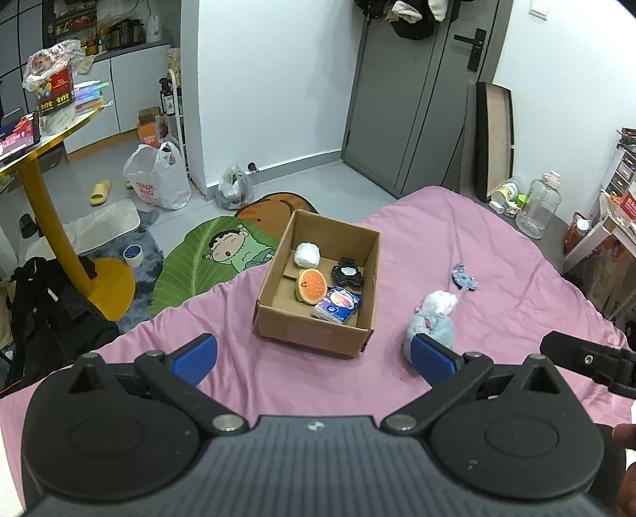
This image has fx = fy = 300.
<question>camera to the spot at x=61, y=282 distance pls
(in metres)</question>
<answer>around 0.767 meters</answer>
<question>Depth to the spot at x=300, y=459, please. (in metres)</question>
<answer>around 0.049 meters</answer>
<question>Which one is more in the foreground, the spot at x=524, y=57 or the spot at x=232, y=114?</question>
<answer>the spot at x=524, y=57</answer>
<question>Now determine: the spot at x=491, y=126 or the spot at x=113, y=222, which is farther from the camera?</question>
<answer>the spot at x=113, y=222</answer>
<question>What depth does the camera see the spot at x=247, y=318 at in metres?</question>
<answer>around 0.437 meters</answer>
